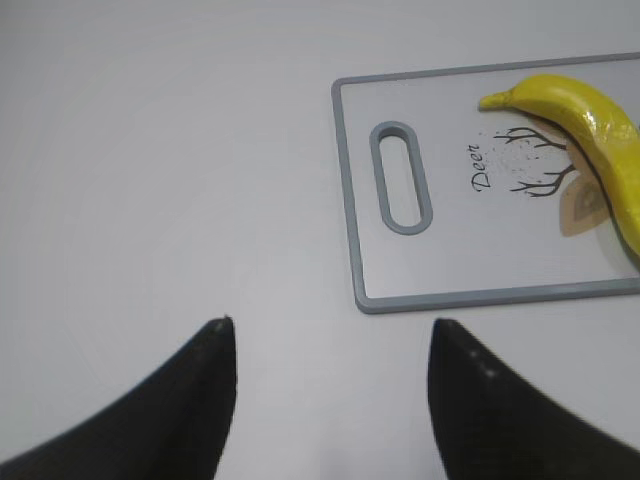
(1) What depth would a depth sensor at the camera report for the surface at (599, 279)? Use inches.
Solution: 13.7 in.
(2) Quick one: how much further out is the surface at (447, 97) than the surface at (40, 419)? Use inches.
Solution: 4.5 in.
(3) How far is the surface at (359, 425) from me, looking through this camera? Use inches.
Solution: 12.3 in.
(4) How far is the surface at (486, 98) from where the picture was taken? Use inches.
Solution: 16.6 in.
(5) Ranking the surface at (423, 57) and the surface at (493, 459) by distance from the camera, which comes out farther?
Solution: The surface at (423, 57).
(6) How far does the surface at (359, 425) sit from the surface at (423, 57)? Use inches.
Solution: 13.3 in.
